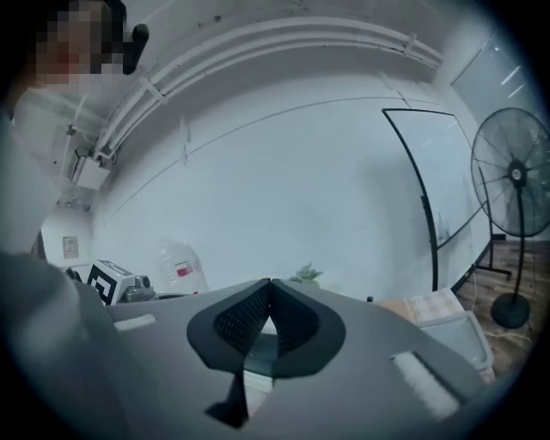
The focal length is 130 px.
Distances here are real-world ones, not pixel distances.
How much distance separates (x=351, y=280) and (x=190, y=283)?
115.8 cm

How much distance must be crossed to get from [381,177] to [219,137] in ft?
4.428

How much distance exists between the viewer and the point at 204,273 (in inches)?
36.78

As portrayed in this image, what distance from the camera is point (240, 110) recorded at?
100.1 centimetres

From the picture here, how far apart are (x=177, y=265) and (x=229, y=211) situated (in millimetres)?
554

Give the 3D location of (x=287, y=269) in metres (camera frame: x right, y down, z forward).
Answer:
(0.096, 0.352, 0.835)

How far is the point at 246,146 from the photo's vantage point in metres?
0.950

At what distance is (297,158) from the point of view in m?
0.873

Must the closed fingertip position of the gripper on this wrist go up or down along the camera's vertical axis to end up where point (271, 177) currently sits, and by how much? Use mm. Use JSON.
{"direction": "up", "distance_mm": 333}

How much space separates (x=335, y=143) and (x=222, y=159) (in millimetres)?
894

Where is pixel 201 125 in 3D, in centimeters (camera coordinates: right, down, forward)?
(-73.2, -94.2, 106.7)

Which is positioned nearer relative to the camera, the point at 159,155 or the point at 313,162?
the point at 313,162

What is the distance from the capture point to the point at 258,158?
3.032 ft

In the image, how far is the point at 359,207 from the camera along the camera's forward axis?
2.554ft

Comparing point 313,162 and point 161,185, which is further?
point 161,185

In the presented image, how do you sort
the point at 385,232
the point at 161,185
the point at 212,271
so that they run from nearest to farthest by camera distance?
the point at 385,232 < the point at 212,271 < the point at 161,185

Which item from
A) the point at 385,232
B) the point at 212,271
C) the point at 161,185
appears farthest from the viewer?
the point at 161,185

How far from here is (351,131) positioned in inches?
32.00

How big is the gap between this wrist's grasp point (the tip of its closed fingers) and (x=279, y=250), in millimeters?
767

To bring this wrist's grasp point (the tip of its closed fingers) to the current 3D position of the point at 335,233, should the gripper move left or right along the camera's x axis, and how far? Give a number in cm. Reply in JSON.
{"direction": "right", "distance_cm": 41.5}

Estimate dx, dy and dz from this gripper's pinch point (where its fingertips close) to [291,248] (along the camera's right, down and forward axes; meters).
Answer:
(0.130, 0.157, 0.733)

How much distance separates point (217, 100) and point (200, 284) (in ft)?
5.970

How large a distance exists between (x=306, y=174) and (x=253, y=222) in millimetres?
488

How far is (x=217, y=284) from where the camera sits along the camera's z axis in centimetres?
90.9

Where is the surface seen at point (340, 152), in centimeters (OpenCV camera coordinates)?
(48.8, -46.6, 82.1)

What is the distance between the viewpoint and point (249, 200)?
911 mm

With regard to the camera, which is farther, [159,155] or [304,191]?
[159,155]
